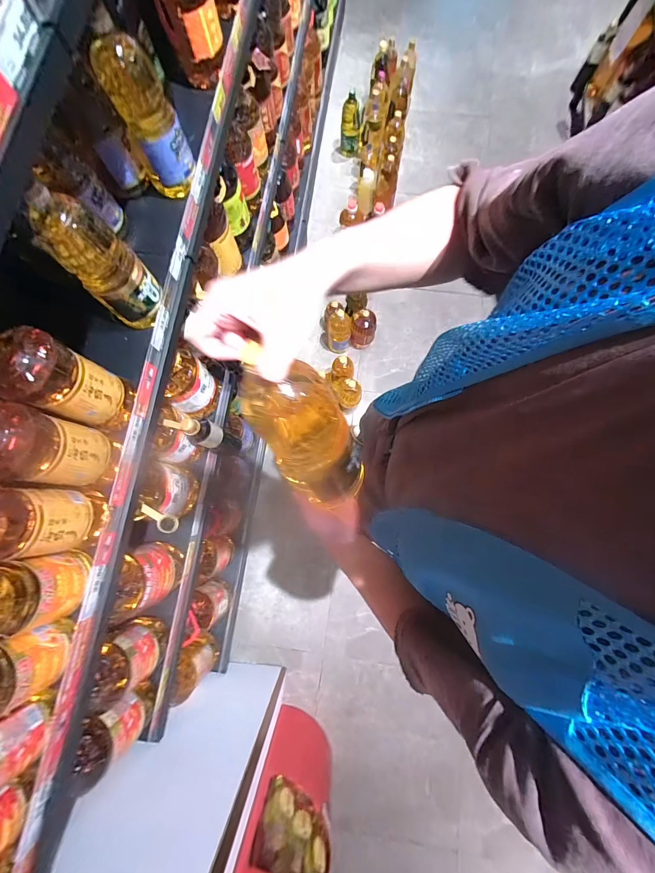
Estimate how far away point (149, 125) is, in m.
0.629
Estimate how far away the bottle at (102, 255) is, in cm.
59.1
